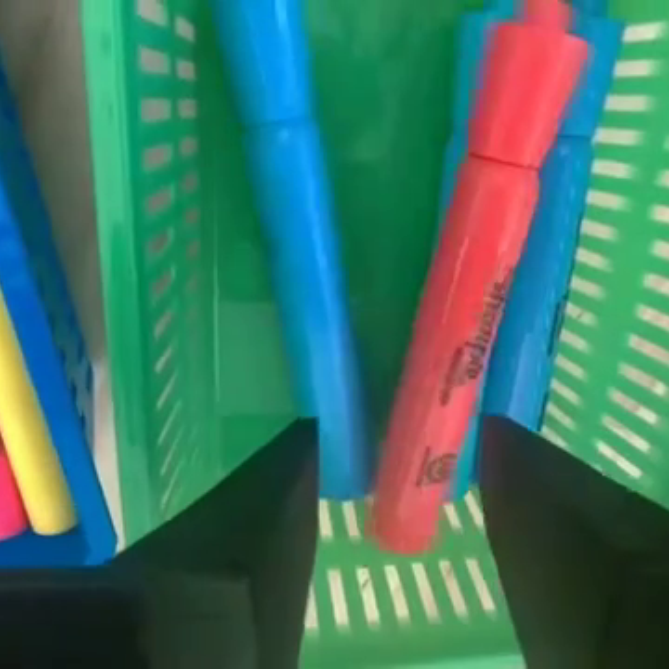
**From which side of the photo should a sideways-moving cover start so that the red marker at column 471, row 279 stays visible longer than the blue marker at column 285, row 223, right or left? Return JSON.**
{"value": "left"}

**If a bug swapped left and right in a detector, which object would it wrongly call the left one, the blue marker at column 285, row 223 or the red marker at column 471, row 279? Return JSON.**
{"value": "the red marker"}

